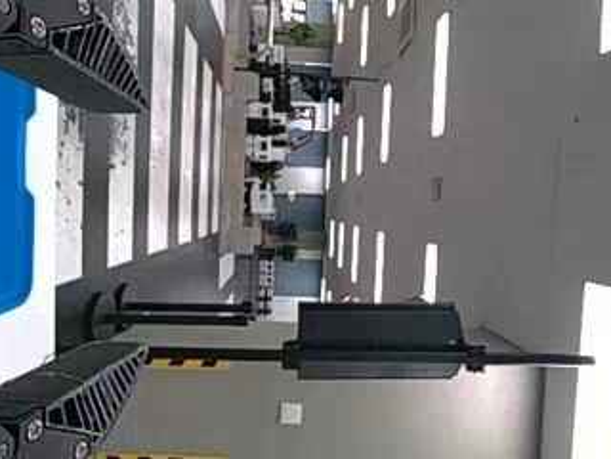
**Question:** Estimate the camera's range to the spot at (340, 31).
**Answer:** Close to 914.5 cm.

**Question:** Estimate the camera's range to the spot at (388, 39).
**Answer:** Close to 637.3 cm.

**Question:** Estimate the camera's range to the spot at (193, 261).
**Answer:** Close to 452.1 cm.

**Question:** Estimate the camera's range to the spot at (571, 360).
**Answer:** Close to 177.5 cm.

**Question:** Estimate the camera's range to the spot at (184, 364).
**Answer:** Close to 233.1 cm.

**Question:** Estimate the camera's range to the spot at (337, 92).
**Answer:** Close to 856.5 cm.

